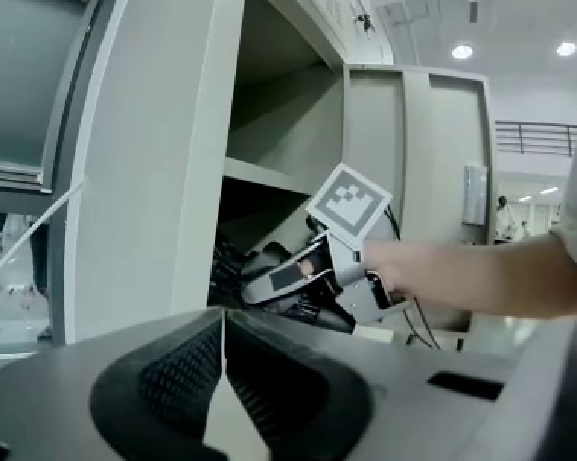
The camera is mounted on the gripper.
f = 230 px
> Give me the range from the camera to the spot at 323,162. Give it in centimeters.
39.4cm
> Give me the range from the camera to the spot at 290,57. Give it in centimeters.
35.0cm
> Give me the range from the camera to the spot at 282,283. Give it in centimeters.
25.1cm
> Give me the range from the camera to the spot at 177,84. Give it in centimeters.
13.5cm
> Give me the range from the camera to the spot at 175,203. Give it in centimeters.
13.2cm
> Give me the range from the camera to the spot at 352,323. Give it in centimeters.
26.9cm
> how far is it the spot at 290,57 to the spot at 282,283
Give it in centimeters.
37.8cm
> how far away is the spot at 180,221 from the camera in this shot
Give it in centimeters.
12.9cm
